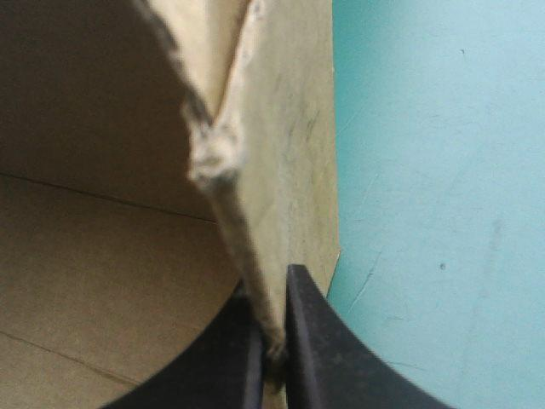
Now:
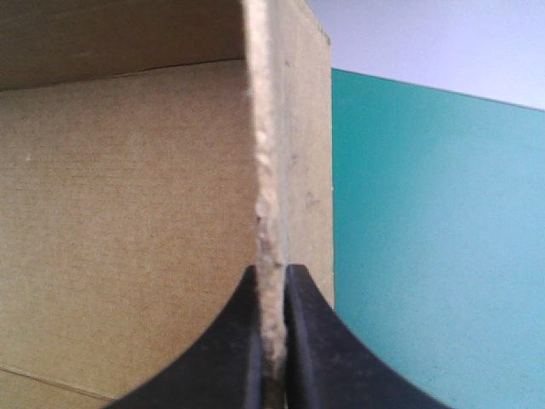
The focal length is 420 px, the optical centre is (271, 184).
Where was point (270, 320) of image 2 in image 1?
moved
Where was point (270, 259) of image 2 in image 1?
moved
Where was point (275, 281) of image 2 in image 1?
moved
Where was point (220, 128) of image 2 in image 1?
out of view
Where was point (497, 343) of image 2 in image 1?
[389, 95]
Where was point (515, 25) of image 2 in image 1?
out of view
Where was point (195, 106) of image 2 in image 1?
out of view
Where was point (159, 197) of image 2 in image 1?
out of view
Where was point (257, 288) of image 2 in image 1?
on the gripper
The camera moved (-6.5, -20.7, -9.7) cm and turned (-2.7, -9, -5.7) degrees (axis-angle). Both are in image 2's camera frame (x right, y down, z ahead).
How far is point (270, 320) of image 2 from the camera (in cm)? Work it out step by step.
Match in image 1: it moved, so can't triangulate
Estimated depth ~ 9.5 cm
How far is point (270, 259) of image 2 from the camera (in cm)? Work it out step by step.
Match in image 1: it moved, so can't triangulate
Estimated depth ~ 9.9 cm
